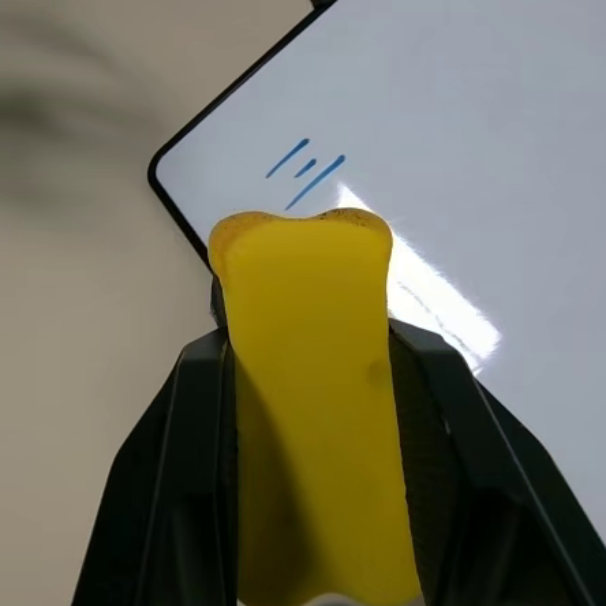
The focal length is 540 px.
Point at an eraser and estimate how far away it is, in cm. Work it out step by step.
Location: (311, 406)
Opposite edges: (298, 218), (329, 592)
Span in the image = sqrt((329 - 298)**2 + (592 - 218)**2) = 375 px
True span ~ 5.9 cm
Distance = focal length * true span / span in the image = 540 * 5.9 / 375 = 8.5 cm
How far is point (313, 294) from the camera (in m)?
0.090
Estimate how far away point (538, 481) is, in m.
0.063
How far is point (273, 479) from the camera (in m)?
0.085
